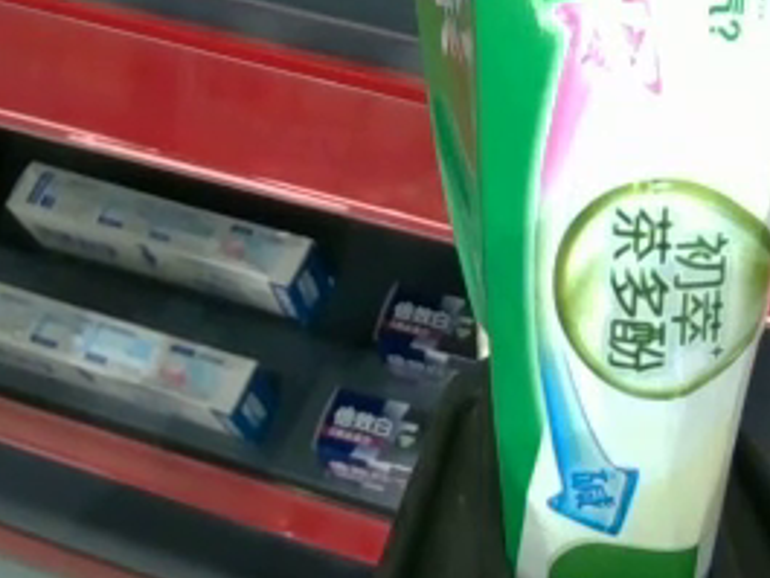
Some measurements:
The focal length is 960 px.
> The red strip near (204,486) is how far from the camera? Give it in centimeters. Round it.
About 67 cm.
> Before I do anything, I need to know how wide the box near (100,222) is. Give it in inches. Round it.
About 2 in.
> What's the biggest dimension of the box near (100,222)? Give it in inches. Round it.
About 9 in.
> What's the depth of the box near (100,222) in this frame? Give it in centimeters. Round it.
About 66 cm.
